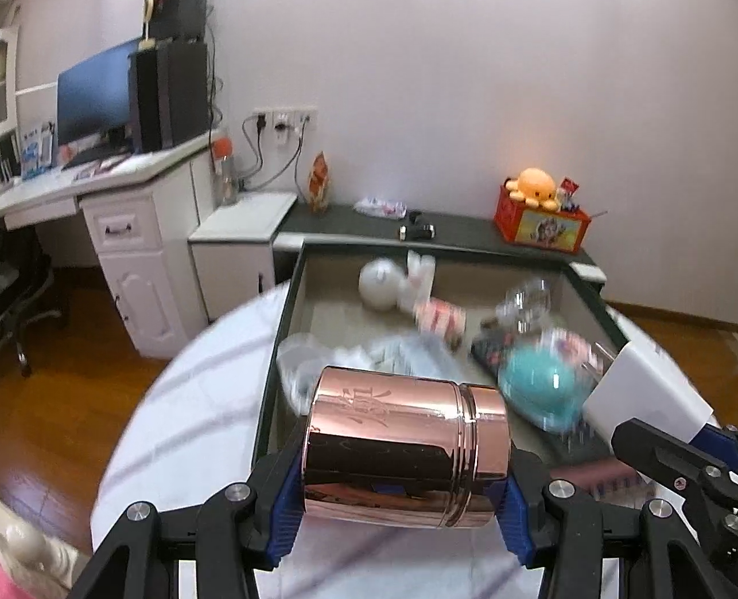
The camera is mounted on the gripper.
**Question:** Which object lies further away from the lens, the spot at pixel column 696, row 303 or the spot at pixel column 657, row 473? Reply in plain English.
**Answer:** Probably the spot at pixel column 696, row 303.

**Question:** What's the straight distance from the spot at pixel column 428, row 505 over to the spot at pixel column 657, row 473? Give it in m. Reply in plain English.
**Answer:** Roughly 0.088 meters.

**Question:** Would you say the spot at pixel column 428, row 505 lies more than 0.16 meters from where the camera is? Write 1 for yes and 0 for no.
**Answer:** 0

